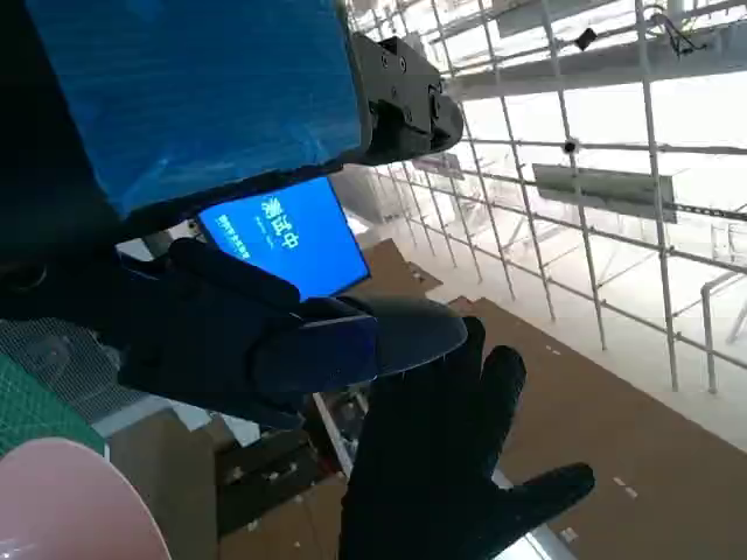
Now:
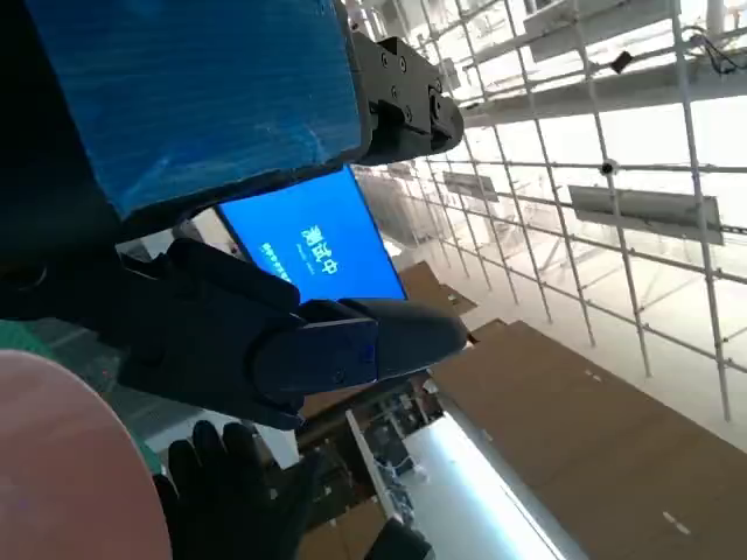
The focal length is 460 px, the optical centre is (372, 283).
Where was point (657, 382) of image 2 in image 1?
[611, 354]
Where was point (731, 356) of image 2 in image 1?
[680, 330]
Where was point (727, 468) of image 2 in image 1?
[673, 434]
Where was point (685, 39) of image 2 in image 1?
[647, 17]
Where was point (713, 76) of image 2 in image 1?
[672, 56]
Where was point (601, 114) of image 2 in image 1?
[565, 93]
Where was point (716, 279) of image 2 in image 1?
[669, 256]
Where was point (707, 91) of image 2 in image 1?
[666, 71]
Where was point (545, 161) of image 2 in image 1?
[510, 139]
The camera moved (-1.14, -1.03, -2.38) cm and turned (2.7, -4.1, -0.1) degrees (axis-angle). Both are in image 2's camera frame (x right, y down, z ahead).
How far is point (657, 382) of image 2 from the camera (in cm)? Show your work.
Same point in image 1: (611, 354)
Lens distortion: small
Without the rotation = (611, 354) rotated by (-2.7, 4.1, 0.1) degrees = (657, 380)
Parallax in y = 380 − 382 = -2 px, too small to triangulate
Depth ≈ 330.0 cm
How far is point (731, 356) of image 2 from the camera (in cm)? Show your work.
Same point in image 1: (680, 330)
Lens distortion: small
Without the rotation = (680, 330) rotated by (-2.7, 4.1, 0.1) degrees = (732, 356)
Parallax in x = 732 − 731 = 1 px, too small to triangulate
Depth ≈ 290.7 cm
